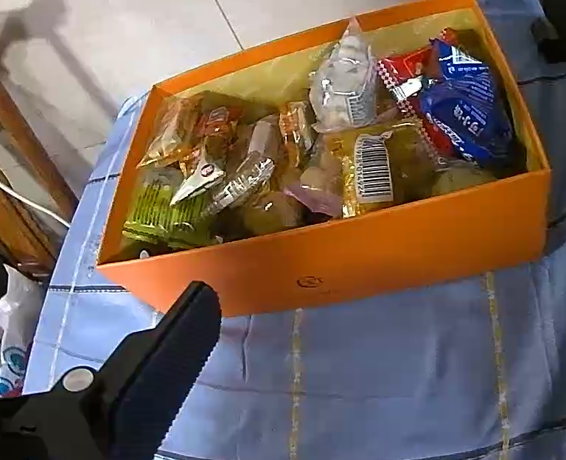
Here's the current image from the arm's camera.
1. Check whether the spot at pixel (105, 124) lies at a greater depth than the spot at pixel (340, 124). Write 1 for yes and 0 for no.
1
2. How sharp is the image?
Slightly soft and grainy.
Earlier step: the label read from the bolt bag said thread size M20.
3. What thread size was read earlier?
The thread size read earlier was M20.
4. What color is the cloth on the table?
The cloth is mostly blue.
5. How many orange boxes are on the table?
There is one orange box.
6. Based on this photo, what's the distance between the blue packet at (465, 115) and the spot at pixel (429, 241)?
~8.9 cm.
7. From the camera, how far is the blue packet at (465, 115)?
~27.8 cm.
